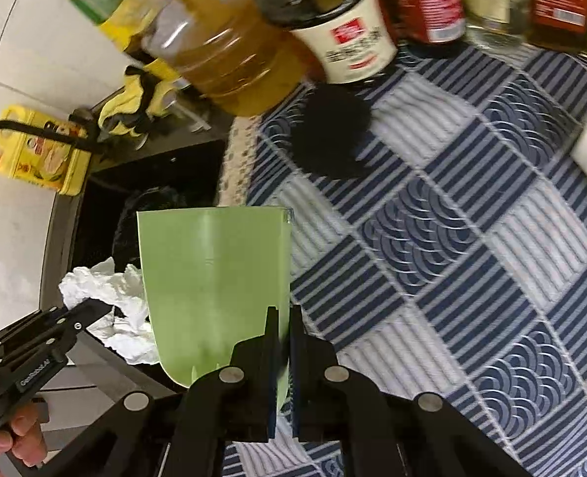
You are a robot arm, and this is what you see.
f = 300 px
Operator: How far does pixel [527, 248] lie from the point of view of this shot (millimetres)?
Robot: 173
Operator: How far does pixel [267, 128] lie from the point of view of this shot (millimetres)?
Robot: 299
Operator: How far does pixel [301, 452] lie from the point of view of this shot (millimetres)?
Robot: 220
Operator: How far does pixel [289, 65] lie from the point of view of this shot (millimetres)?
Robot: 270
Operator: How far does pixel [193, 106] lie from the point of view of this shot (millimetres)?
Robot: 328
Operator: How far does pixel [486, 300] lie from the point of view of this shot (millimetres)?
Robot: 183
